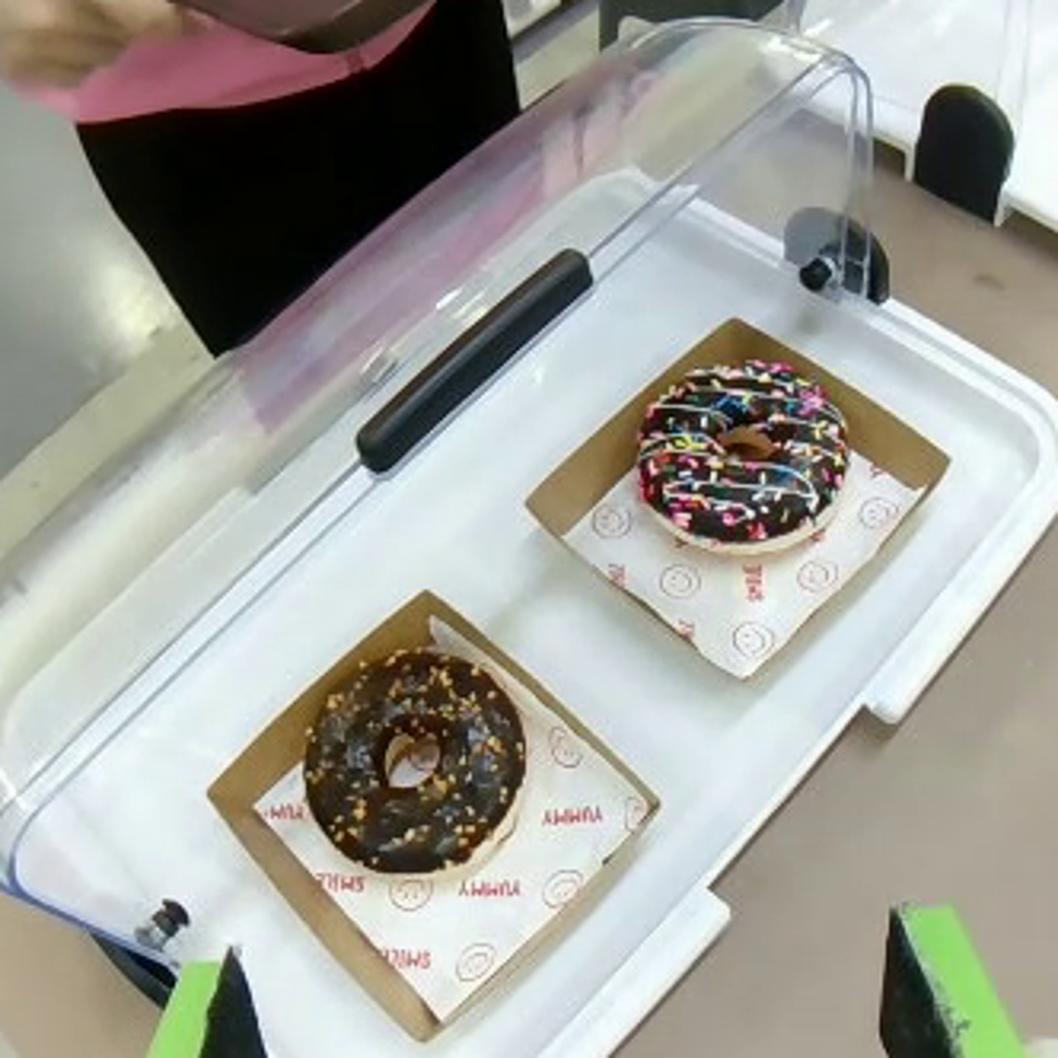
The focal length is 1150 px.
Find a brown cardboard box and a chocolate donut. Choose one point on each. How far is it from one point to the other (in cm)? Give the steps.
Brown cardboard box: at (266, 763), depth ~ 47.7 cm
Chocolate donut: at (415, 702), depth ~ 46.3 cm
Difference across the image ~ 7.1 cm
Depth difference = 47.7 - 46.3 = 1.4 cm
Straight-line distance = sqrt(difference across the image**2 + depth difference**2) = sqrt(7.1**2 + 1.4**2) = 7.2 cm
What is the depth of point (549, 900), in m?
0.444
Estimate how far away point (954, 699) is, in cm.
46.8
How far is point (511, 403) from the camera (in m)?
0.559
